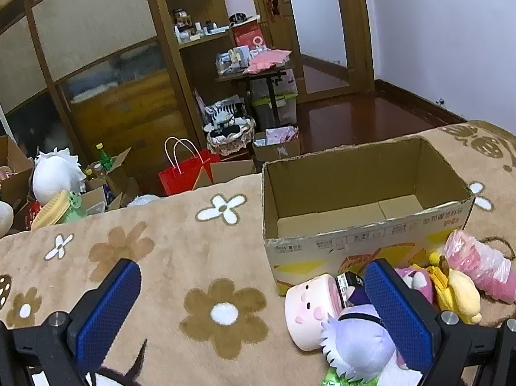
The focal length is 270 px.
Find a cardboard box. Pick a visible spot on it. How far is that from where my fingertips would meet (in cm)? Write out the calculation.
Where the fingertips would meet: pixel (252, 254), depth ≈ 13.1 cm
Cardboard box: pixel (289, 148), depth ≈ 135.9 cm
Forward = object depth − fingertip depth = 135.9 − 13.1 = 122.8 cm
Right of the fingertips ≈ 18.8 cm
Down from the fingertips ≈ -21.8 cm
Total distance = √(forward² + right² + down²) = √(122.8² + 18.8² + (-21.8)²) = 126.1 cm
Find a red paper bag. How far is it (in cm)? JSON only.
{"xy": [178, 180], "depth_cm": 94.8}
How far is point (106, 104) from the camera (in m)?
1.30
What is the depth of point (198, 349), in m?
0.27
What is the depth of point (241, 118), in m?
1.46
